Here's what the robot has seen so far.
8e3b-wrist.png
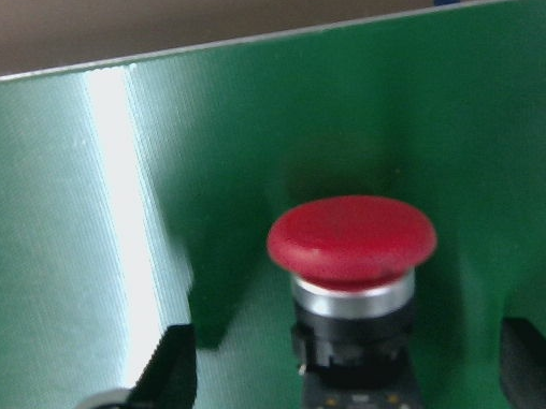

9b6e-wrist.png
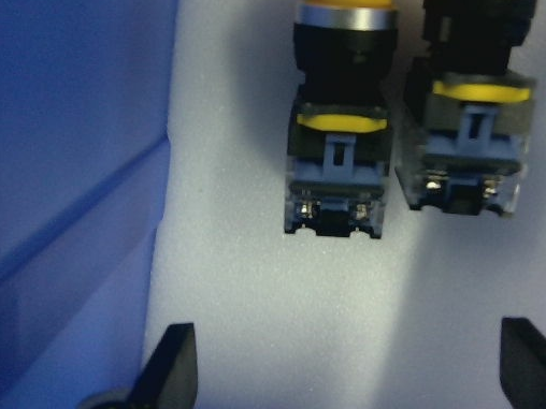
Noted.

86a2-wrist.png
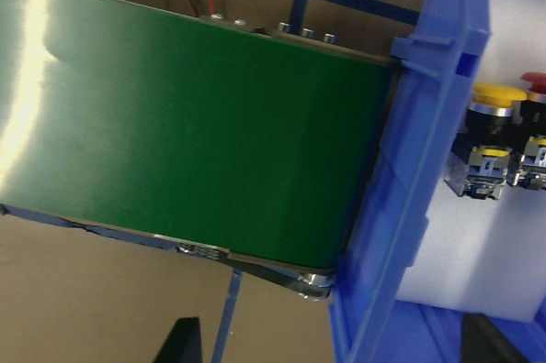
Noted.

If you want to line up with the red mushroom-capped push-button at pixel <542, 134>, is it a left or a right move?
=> right
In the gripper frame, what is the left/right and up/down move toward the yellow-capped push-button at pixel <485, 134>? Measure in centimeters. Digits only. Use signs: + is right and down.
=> (12.1, -7.1)
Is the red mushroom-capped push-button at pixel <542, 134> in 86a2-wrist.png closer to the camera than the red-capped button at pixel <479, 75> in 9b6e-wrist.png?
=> Nope.
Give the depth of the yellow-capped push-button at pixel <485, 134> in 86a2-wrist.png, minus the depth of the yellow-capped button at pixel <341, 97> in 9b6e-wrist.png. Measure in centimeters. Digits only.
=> 15.4
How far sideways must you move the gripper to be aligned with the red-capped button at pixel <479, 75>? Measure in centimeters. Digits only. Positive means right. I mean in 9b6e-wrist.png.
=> 3.6
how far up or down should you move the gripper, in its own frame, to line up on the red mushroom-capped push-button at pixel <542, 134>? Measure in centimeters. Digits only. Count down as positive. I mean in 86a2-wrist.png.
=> -7.1
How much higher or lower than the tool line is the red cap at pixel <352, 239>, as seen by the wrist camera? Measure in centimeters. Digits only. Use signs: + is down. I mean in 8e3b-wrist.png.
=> -4.2
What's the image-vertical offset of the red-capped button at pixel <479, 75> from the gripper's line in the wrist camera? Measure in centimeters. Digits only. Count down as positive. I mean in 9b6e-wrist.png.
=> -8.2
